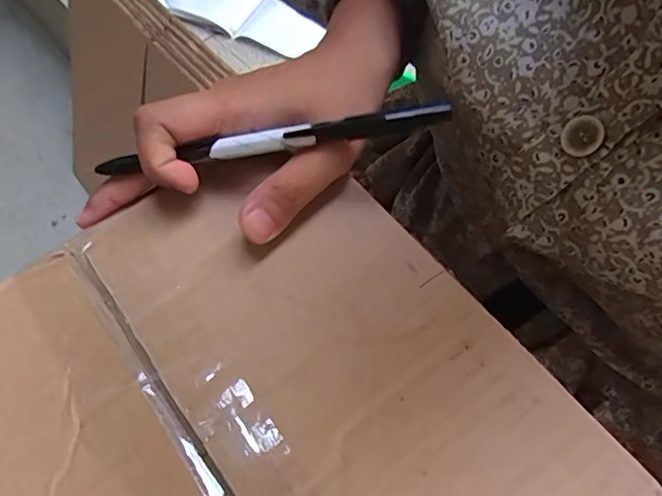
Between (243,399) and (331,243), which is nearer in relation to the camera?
(243,399)

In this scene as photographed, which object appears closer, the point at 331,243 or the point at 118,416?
the point at 118,416

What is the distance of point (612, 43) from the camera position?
208mm

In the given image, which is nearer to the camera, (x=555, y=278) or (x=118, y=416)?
(x=118, y=416)

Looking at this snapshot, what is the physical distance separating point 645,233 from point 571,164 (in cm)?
3.6

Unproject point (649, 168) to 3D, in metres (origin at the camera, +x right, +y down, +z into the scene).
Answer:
(0.112, -0.028, 0.199)

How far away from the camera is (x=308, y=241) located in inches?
9.07

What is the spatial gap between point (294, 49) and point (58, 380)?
0.693 metres

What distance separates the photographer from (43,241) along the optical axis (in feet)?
3.053

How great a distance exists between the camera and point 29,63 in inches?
44.49

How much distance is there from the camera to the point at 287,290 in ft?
0.723

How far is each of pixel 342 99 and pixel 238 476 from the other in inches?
6.05

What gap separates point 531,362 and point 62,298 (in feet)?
0.621

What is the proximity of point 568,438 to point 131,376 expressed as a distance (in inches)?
6.30

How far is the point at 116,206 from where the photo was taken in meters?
0.243

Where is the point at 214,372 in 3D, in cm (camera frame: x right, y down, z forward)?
(-4.4, 4.7, 20.4)

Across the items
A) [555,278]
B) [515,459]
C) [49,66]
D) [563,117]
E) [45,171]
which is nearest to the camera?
[515,459]

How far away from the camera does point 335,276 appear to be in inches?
8.73

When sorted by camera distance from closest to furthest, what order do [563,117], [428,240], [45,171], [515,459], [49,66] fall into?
[515,459]
[563,117]
[428,240]
[45,171]
[49,66]

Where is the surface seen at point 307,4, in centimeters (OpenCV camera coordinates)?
(-1.4, -14.4, 32.0)

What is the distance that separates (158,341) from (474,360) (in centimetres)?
12.2

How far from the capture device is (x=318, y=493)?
18.5 centimetres

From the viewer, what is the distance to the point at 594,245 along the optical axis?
21.2 cm
